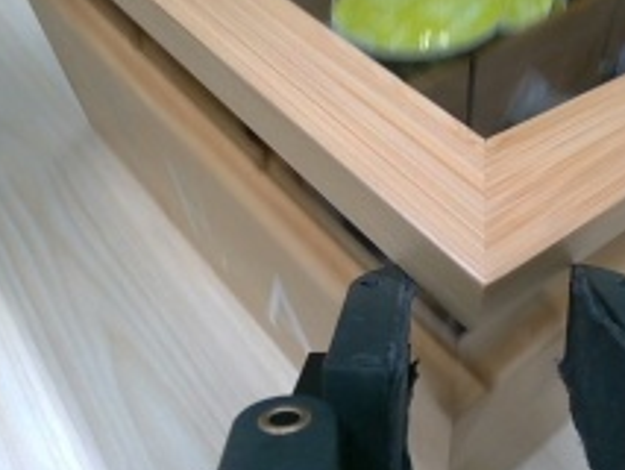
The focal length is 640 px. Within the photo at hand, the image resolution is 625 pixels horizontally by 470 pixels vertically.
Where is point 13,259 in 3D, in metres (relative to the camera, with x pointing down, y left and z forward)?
(0.010, 0.106, 0.255)

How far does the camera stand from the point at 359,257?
0.404 ft

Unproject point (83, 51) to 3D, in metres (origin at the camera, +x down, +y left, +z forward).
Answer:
(-0.059, 0.072, 0.226)

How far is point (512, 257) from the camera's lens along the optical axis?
86mm

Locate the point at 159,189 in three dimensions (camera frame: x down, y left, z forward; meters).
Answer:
(-0.016, 0.052, 0.242)

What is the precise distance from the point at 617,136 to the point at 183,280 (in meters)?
0.167

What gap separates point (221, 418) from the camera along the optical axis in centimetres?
20.0

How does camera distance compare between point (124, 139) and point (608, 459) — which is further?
point (124, 139)

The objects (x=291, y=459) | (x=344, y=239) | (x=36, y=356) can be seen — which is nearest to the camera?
(x=291, y=459)

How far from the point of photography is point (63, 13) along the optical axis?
8.84 inches

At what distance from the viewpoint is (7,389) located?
0.716ft

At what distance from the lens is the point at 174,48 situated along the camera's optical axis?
0.169 m

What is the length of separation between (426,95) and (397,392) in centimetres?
12.4

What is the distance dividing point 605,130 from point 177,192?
0.145 meters

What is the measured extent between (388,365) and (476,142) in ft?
0.160

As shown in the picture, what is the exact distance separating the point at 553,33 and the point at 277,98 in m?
0.122

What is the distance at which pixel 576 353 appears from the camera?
3.44 inches

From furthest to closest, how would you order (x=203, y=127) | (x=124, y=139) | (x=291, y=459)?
(x=124, y=139) → (x=203, y=127) → (x=291, y=459)

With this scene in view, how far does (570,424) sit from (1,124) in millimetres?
268

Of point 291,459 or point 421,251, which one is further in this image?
point 421,251

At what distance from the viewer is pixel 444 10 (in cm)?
18.7

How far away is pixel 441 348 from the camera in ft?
0.335

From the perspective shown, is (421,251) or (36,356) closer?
(421,251)
